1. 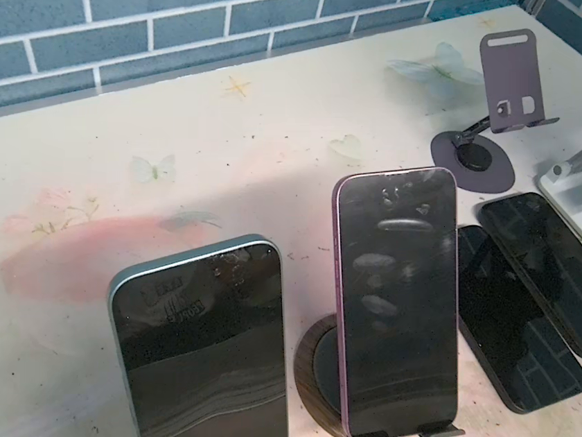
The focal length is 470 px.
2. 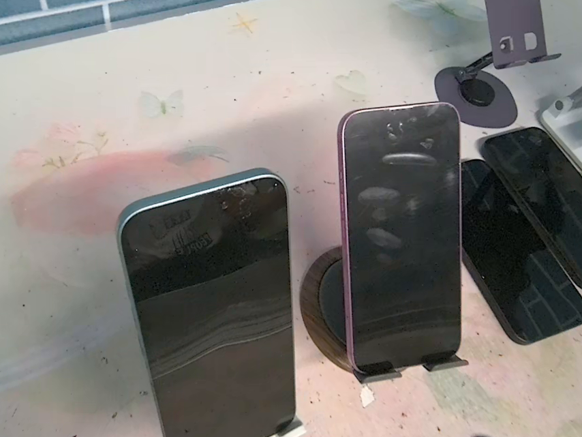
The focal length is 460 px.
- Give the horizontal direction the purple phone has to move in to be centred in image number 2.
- Left.
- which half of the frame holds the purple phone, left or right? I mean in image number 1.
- Right.
